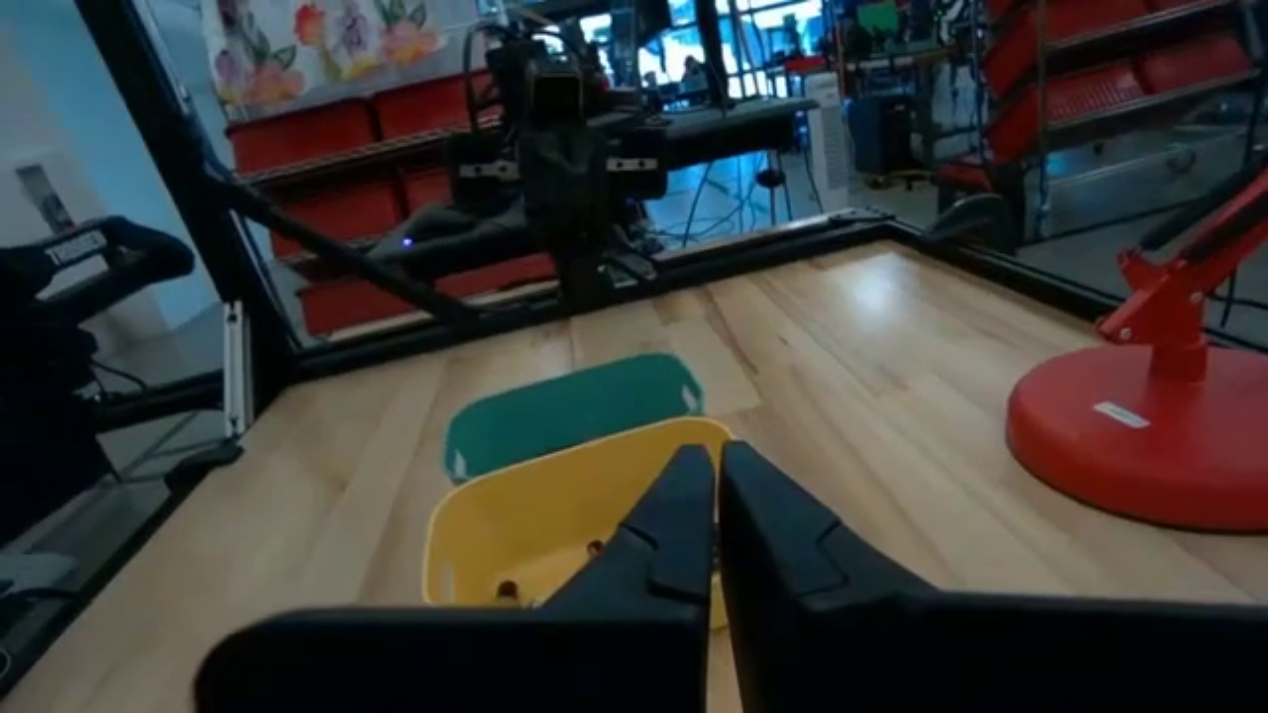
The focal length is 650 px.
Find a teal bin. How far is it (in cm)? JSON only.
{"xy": [561, 412], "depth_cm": 44.2}
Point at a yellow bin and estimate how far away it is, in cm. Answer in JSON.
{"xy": [518, 523], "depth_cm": 34.3}
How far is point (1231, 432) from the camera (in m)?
0.30
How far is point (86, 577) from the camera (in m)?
0.45
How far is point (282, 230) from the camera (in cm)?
68.1
